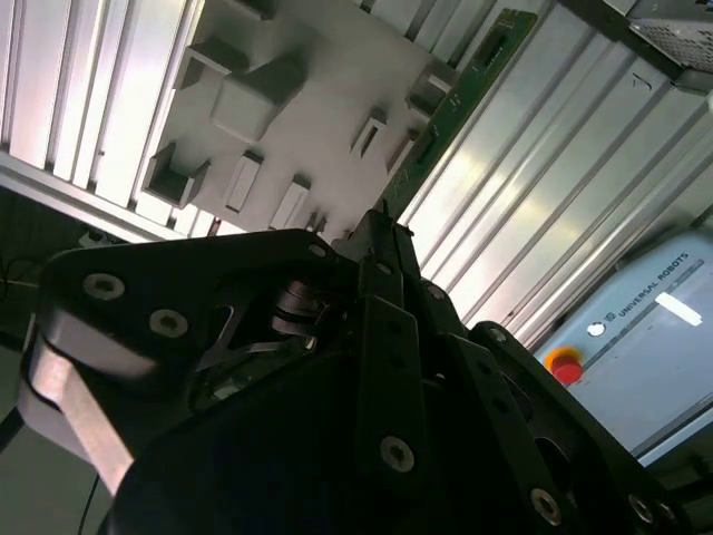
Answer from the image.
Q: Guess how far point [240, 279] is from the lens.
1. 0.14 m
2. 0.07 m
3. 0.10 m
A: 3
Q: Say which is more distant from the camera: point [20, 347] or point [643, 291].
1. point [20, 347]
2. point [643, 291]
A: 1
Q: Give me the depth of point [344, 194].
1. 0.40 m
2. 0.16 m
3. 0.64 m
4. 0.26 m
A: 1
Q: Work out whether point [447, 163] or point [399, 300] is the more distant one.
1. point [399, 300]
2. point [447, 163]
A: 2
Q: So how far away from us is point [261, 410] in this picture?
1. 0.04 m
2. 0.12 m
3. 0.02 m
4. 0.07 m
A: 4
